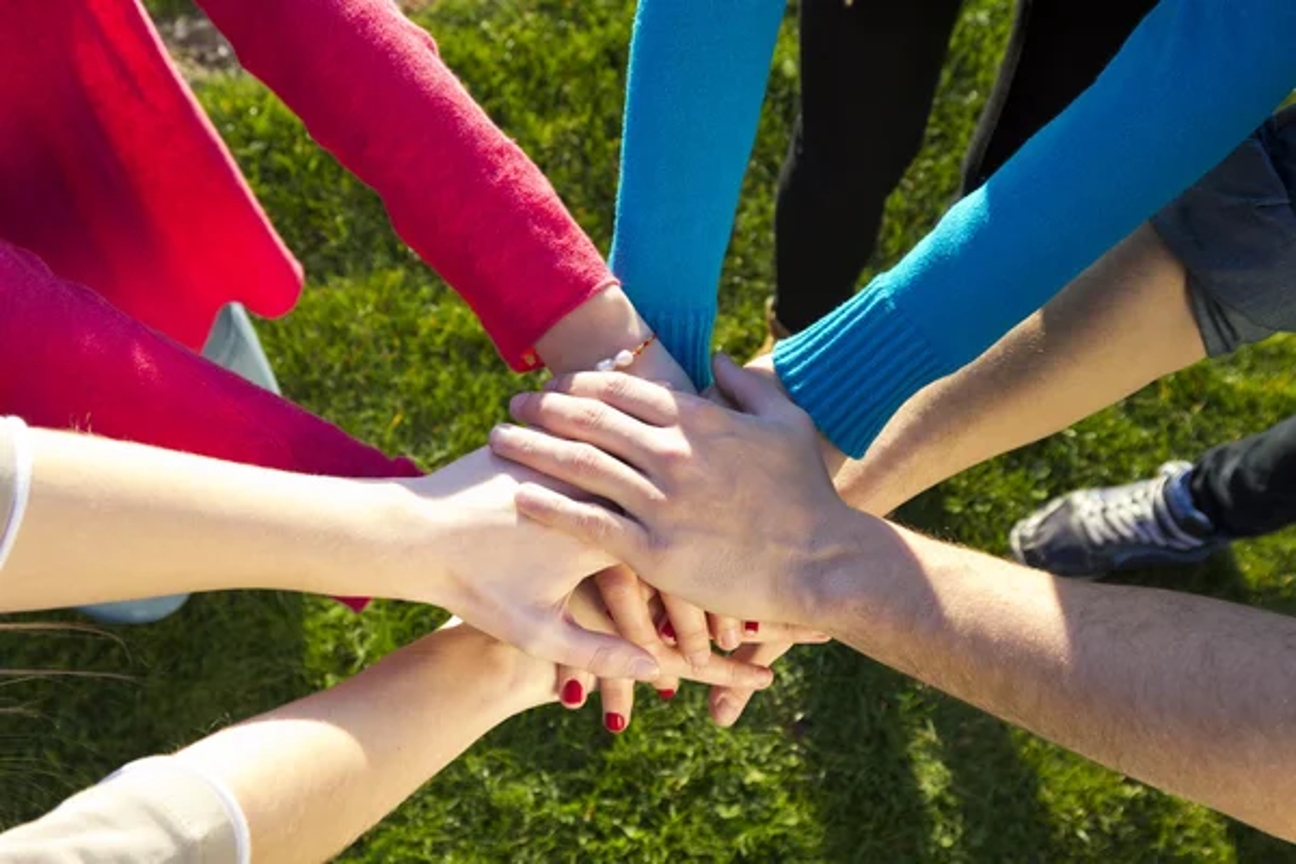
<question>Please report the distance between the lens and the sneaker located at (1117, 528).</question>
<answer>Approx. 1.8 m</answer>
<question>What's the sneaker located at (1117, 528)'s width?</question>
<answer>Approx. 0.1 m</answer>
